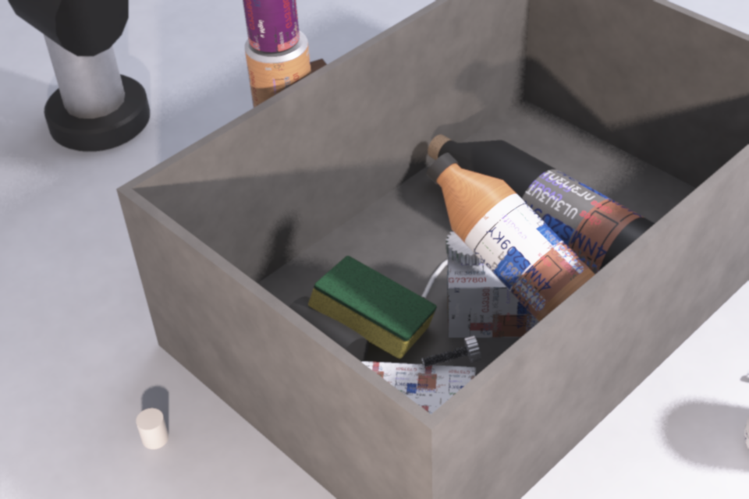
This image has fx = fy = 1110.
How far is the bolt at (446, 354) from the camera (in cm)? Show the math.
Physical size ~ 5.4 cm
Endpoints: (422, 361), (478, 347)
Size in the image = sqrt((478 - 422)**2 + (361 - 347)**2) = 58 px
Distance = focal length * physical size / size in the image = 1110 * 5.4 / 58 = 103.3 cm
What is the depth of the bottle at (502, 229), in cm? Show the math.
Physical size ~ 6.5 cm
Endpoints: (476, 254), (527, 206)
Size in the image = sqrt((527 - 476)**2 + (254 - 206)**2) = 70 px
Distance = focal length * physical size / size in the image = 1110 * 6.5 / 70 = 103.1 cm
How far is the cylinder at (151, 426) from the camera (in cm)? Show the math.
Physical size ~ 4.0 cm
Endpoints: (146, 409), (158, 448)
Size in the image = sqrt((158 - 146)**2 + (448 - 409)**2) = 41 px
Distance = focal length * physical size / size in the image = 1110 * 4.0 / 41 = 108.3 cm
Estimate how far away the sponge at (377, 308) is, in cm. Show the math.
Physical size ~ 11.7 cm
Endpoints: (323, 276), (421, 334)
Size in the image = sqrt((421 - 323)**2 + (334 - 276)**2) = 114 px
Distance = focal length * physical size / size in the image = 1110 * 11.7 / 114 = 113.9 cm
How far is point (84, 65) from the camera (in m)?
1.37
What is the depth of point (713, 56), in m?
1.20
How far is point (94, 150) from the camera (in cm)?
142.0
